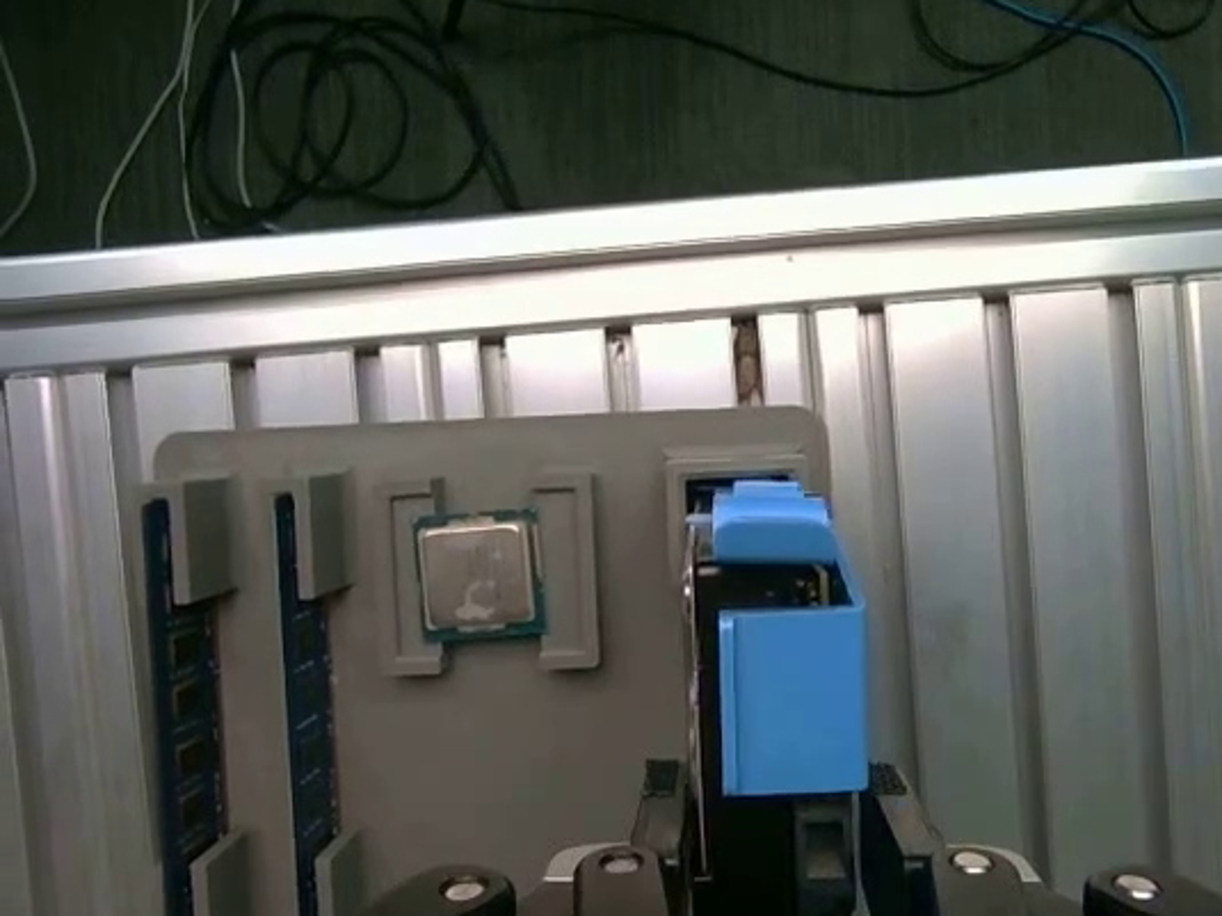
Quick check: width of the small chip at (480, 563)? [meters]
I'd say 0.033 m.
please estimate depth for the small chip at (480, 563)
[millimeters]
That's 266 mm.
